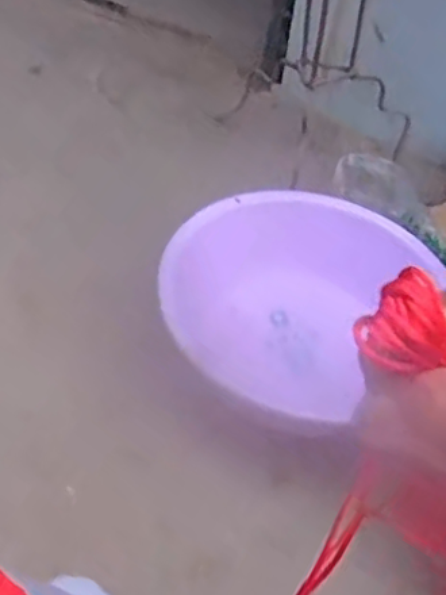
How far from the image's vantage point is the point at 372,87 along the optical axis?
1.26 m

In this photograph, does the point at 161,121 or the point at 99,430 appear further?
the point at 161,121

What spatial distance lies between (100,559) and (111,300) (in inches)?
19.48

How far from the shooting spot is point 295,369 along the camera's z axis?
107.0cm

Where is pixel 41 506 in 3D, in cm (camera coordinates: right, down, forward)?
(-19.9, 22.4, 86.0)

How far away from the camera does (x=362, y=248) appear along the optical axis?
3.514 ft

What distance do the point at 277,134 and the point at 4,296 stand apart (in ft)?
2.13

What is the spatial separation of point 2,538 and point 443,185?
1.00 m

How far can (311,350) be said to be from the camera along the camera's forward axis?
3.512 ft

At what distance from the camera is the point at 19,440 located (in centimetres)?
89.3

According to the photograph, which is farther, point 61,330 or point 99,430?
point 61,330

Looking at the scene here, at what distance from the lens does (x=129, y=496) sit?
85.8 centimetres

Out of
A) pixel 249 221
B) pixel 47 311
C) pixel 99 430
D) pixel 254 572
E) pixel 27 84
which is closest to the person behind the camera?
pixel 254 572

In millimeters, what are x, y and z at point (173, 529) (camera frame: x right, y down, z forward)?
(-53, 242, 839)

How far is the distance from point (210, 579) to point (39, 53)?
1065mm

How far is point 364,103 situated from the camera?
1.32 meters

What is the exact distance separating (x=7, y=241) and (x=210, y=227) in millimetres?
337

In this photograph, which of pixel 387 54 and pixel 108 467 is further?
pixel 387 54

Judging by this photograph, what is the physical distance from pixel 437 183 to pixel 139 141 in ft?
1.91

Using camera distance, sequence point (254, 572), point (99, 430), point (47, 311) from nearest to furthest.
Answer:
point (254, 572), point (99, 430), point (47, 311)

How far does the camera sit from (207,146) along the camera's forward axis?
4.801ft

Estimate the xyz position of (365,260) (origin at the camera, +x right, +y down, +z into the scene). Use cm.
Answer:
(20.2, -5.5, 107.0)

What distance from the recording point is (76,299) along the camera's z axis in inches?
47.55
